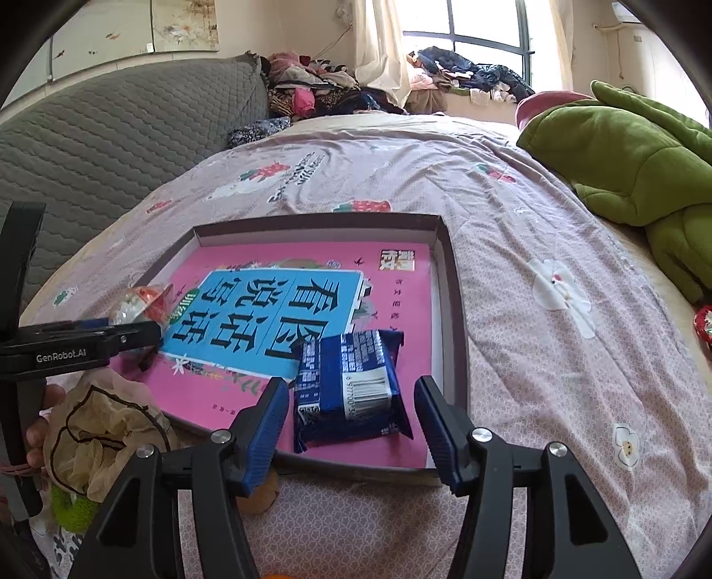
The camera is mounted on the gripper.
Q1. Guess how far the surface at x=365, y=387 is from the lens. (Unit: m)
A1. About 0.121 m.

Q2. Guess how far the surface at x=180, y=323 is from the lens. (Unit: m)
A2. About 0.211 m.

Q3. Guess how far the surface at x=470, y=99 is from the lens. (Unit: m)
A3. About 1.778 m.

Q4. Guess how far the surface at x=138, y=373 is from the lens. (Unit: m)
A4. About 0.171 m.

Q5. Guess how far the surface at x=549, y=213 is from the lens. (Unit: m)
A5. About 0.294 m.

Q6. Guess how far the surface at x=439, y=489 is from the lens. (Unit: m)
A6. About 0.110 m.

